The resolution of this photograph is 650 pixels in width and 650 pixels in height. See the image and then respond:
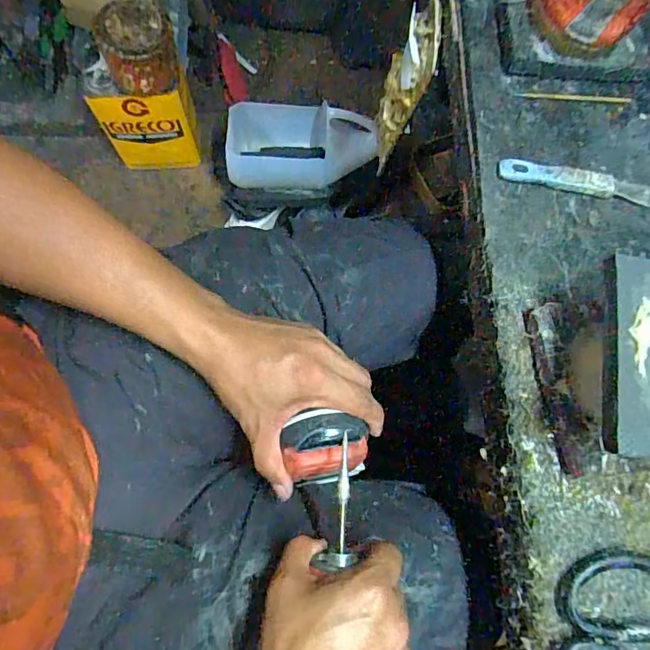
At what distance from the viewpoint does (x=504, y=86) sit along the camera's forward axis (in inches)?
15.90

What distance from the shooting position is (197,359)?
34.6 centimetres

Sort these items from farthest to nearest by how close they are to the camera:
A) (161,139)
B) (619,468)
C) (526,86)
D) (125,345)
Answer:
1. (161,139)
2. (526,86)
3. (125,345)
4. (619,468)

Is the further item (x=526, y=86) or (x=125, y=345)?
(x=526, y=86)

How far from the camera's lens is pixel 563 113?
0.406m

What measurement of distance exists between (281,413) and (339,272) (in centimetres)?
13.9

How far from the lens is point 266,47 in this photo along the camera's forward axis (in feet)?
3.477

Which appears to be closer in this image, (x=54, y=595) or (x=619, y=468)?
(x=54, y=595)

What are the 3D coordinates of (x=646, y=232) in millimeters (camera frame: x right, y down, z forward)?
(255, -74, 390)

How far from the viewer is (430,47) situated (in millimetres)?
466

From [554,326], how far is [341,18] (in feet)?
2.979

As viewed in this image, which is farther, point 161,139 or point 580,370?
point 161,139

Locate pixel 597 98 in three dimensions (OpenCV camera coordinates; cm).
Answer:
(23.0, -19.1, 41.4)

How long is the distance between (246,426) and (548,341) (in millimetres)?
222

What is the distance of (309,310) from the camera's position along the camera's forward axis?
407mm

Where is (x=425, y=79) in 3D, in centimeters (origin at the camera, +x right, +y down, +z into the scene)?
(10.1, -24.7, 49.0)

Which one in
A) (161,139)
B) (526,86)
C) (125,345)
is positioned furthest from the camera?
(161,139)

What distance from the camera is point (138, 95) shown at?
79.0 cm

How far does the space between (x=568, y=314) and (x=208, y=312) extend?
0.255 meters

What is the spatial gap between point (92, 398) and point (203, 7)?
942 mm

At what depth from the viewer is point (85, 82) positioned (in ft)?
2.591

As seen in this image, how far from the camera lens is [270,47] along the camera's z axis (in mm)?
1060

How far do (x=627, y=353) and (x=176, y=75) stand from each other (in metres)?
0.744
